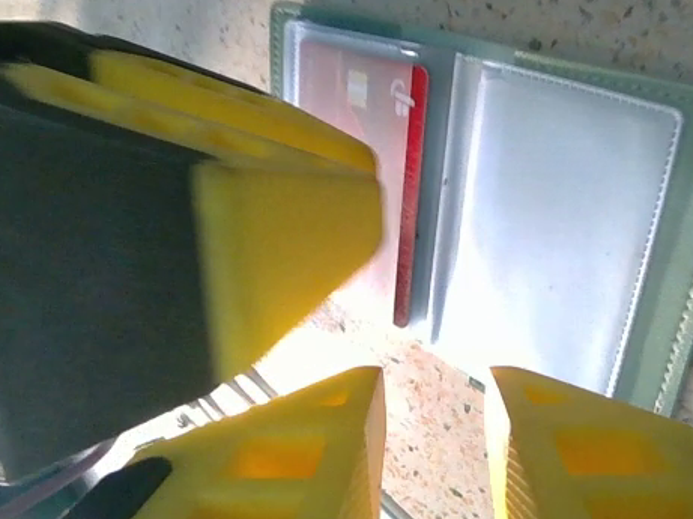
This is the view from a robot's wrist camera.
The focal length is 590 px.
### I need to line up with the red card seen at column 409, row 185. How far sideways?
Left: 0.3 inches

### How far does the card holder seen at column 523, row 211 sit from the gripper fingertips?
Roughly 2.8 inches

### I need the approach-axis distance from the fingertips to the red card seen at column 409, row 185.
Roughly 3.4 inches

